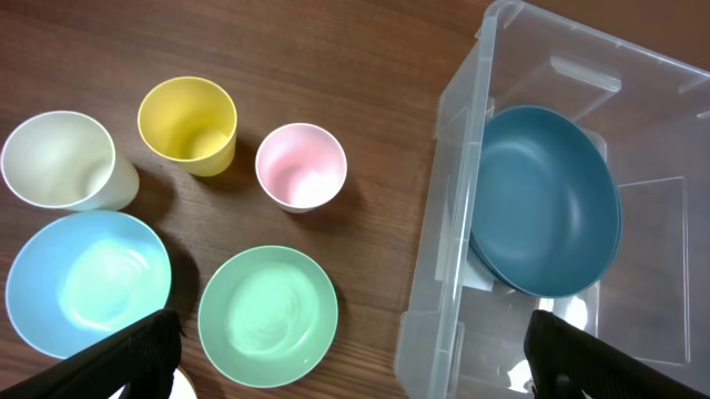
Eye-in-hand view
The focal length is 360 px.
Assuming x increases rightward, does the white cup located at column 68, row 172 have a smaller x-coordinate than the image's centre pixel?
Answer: Yes.
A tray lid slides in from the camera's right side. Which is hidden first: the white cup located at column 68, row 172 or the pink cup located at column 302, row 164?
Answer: The pink cup.
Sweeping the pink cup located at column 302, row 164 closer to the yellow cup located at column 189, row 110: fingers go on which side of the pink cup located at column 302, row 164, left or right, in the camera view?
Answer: Right.
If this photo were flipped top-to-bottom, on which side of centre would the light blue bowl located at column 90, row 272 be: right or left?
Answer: Left.
